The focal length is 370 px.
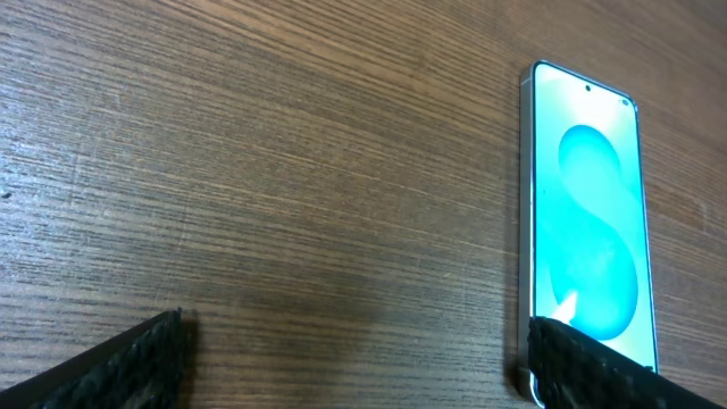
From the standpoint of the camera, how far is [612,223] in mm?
165

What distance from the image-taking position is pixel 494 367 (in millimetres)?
137

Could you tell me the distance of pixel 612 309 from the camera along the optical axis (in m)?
0.155

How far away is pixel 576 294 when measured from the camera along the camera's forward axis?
15.0 cm

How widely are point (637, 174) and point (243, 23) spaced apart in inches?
7.41

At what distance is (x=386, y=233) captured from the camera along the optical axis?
13.1 cm

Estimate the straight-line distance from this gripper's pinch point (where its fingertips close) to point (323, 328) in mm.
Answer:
25

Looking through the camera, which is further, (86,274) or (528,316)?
(528,316)

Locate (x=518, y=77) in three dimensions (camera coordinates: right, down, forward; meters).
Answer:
(0.073, -0.060, 0.173)

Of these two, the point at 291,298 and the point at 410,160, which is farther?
the point at 410,160

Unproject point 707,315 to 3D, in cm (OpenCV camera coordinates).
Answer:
(18.1, 5.8, 19.2)

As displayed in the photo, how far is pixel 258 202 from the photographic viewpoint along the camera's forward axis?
116mm

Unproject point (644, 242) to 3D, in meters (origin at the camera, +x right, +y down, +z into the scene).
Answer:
(0.131, 0.017, 0.170)

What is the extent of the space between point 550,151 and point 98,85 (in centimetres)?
16.7

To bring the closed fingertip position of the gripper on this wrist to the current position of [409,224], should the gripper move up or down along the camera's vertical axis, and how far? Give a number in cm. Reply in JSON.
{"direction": "up", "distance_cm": 2.7}

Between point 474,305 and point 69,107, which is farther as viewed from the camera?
point 474,305

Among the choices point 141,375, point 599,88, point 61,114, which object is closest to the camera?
point 141,375

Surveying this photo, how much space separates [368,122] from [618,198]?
12.4 centimetres

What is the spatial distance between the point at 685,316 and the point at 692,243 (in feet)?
0.136

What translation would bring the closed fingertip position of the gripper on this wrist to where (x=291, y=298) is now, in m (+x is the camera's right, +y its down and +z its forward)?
(-0.022, -0.005, 0.019)

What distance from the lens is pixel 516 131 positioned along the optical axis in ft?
0.542

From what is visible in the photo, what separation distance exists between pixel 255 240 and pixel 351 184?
38mm

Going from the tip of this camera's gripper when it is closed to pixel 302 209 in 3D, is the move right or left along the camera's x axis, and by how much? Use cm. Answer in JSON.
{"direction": "left", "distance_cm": 1.9}

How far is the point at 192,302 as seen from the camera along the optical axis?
0.104m

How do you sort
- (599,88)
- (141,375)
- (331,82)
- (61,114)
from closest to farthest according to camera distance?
(141,375)
(61,114)
(331,82)
(599,88)

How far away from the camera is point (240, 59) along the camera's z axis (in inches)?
4.83

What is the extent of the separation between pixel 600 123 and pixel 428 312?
12.7 centimetres
